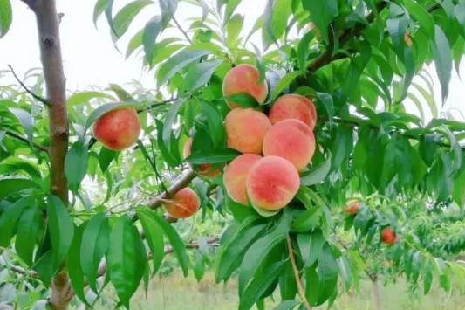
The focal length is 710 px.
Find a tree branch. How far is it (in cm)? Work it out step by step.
Location: (27, 88)
Edge pixels: (7, 65), (48, 105)
Span in pixels = √((48 − 7)² + (105 − 65)²) = 57 px
Physical span ≈ 7.4 cm
Distance = focal length × physical span / span in pixels = 710 × 7.4 / 57 = 92.2 cm
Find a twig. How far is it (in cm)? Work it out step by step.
Location: (26, 141)
Edge pixels: (5, 132), (48, 151)
Span in pixels = √((48 − 5)² + (151 − 132)²) = 47 px
Physical span ≈ 7.0 cm
Distance = focal length × physical span / span in pixels = 710 × 7.0 / 47 = 105.7 cm
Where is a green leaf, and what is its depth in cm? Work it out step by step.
Location: (126, 259)
Edge pixels: (124, 216), (127, 308)
Span in pixels = √((127 − 124)² + (308 − 216)²) = 92 px
Physical span ≈ 13.1 cm
Distance = focal length × physical span / span in pixels = 710 × 13.1 / 92 = 101.1 cm
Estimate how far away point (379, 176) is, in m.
1.174
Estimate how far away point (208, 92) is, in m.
1.088
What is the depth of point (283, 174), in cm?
90.9
